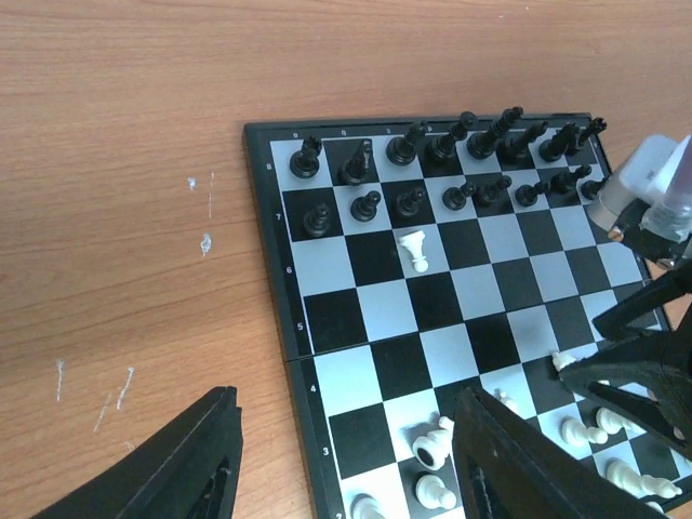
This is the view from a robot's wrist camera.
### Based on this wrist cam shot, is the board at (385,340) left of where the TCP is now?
no

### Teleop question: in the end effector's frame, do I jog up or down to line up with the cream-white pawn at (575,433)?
Move down.

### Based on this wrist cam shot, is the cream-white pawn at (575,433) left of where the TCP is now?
no

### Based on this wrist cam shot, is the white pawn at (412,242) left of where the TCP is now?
no

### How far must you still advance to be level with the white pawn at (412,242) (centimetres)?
The white pawn at (412,242) is 16.0 cm ahead.

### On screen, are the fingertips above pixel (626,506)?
Yes.

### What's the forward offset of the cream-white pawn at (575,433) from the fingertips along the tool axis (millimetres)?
Estimated 113 mm.

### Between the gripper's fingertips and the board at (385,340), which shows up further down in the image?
The gripper's fingertips are further down in the image.

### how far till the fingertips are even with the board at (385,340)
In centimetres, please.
12.8 cm in the pointing direction.

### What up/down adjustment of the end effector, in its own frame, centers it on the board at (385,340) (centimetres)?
You'd move 7.0 cm down.

